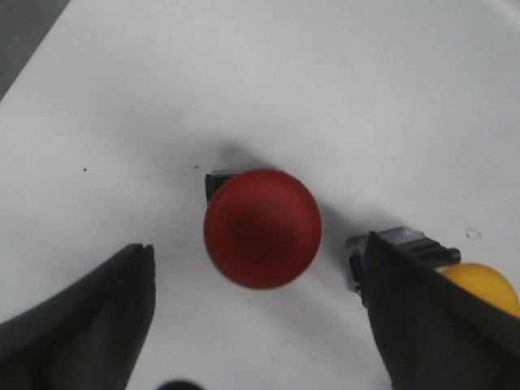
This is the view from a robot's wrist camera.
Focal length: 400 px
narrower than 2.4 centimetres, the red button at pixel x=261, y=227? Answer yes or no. no
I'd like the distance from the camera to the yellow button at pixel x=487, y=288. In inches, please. The yellow button at pixel x=487, y=288 sits about 5.4 inches away.
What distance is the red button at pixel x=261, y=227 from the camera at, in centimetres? Close to 12.7 centimetres.
